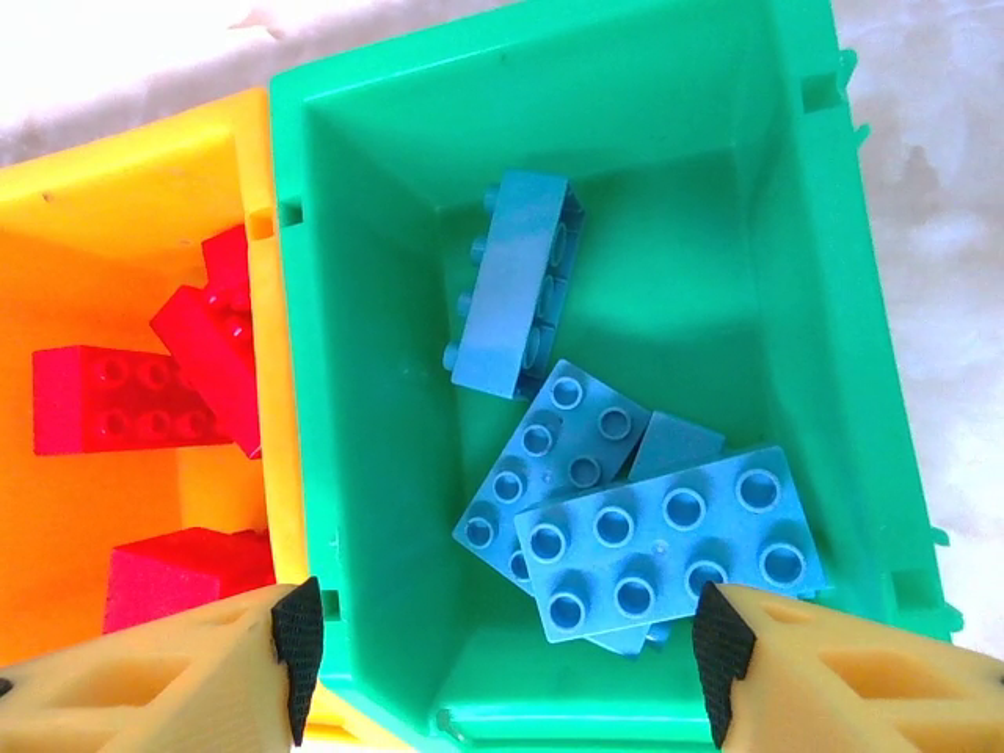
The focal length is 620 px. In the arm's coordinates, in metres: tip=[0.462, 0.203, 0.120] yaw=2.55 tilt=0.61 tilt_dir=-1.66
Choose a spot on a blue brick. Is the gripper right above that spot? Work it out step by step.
Blue brick: pixel (629, 552)
Where the gripper would land: (578, 550)
Error right in the image ≈ 0.012 m
Error up in the image ≈ 0.000 m
Image right, in the arm's axes = (cos(yaw), sin(yaw)) = (cos(2.55), sin(2.55)) = (-0.830, 0.558)
Image up, in the arm's axes = (-sin(yaw), cos(yaw)) = (-0.558, -0.830)
Move = error right * image right + error up * image up = 0.012 * (-0.830, 0.558) + 0.000 * (-0.558, -0.830) = (-0.010, 0.007) m
Target = tip + move = (0.462, 0.203) + (-0.010, 0.007) = (0.452, 0.210) m
Distance to move = sqrt((-0.010)^2 + 0.007^2) = 0.012 m
Lined up (within 0.02 m)? 0.012 < 0.02, so yes
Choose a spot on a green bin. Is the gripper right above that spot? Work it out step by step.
Green bin: pixel (723, 305)
Where the gripper would land: (578, 550)
Error right in the image ≈ 0.034 m
Error up in the image ≈ 0.065 m
Image right, in the arm's axes = (cos(yaw), sin(yaw)) = (cos(2.55), sin(2.55)) = (-0.830, 0.558)
Image up, in the arm's axes = (-sin(yaw), cos(yaw)) = (-0.558, -0.830)
Move = error right * image right + error up * image up = 0.034 * (-0.830, 0.558) + 0.065 * (-0.558, -0.830) = (-0.064, -0.035) m
Target = tip + move = (0.462, 0.203) + (-0.064, -0.035) = (0.398, 0.168) m
Distance to move = sqrt((-0.064)^2 + (-0.035)^2) = 0.073 m
Lined up (within 0.02 m)? 0.073 >= 0.02, so no
